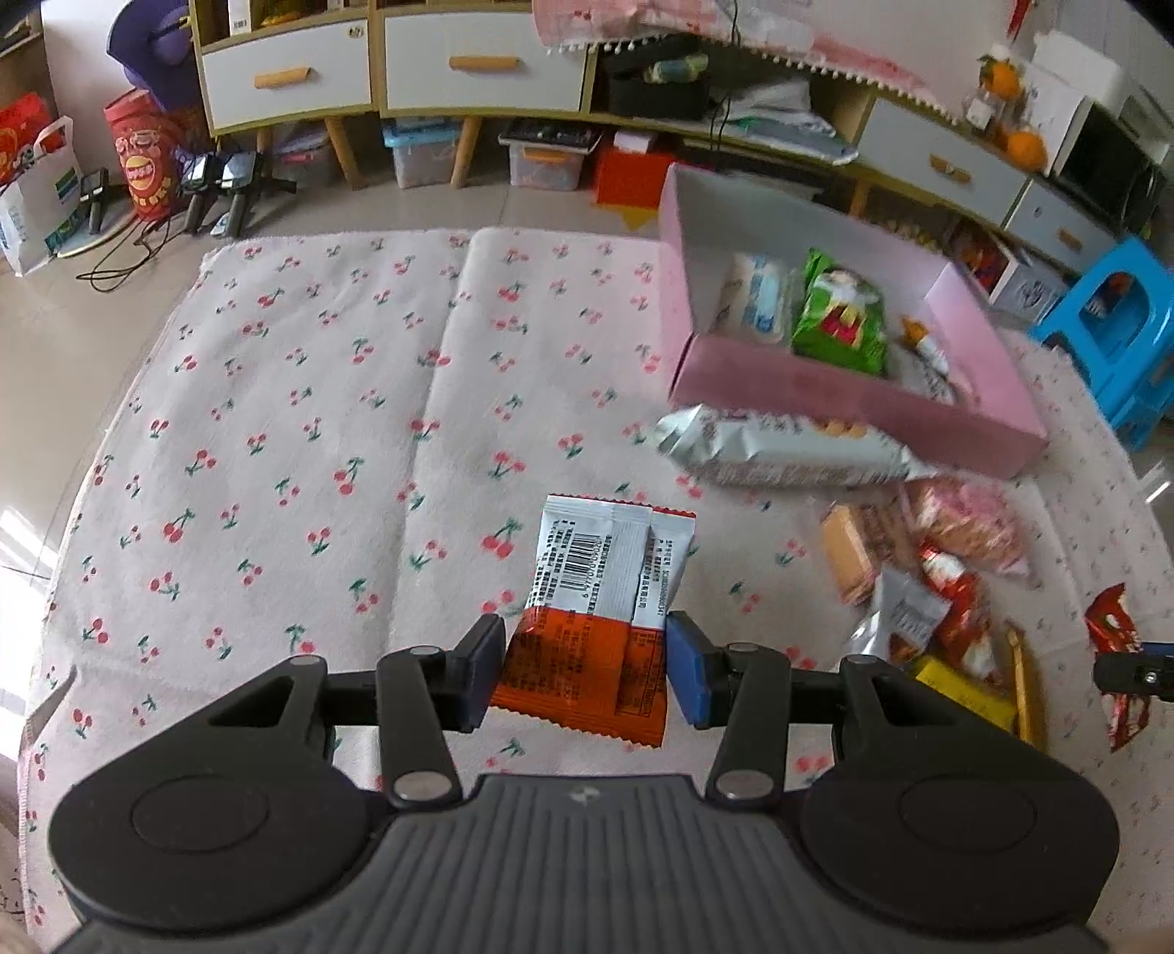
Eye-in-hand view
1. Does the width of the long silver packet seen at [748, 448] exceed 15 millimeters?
yes
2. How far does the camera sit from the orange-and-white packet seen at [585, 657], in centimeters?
14.1 centimeters or so.
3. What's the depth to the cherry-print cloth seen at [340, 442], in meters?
Its depth is about 0.229 meters.
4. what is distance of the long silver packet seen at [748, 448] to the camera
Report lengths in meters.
Depth: 0.217 meters.
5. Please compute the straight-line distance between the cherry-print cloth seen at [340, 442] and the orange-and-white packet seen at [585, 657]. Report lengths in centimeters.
Estimated: 15.6 centimeters.
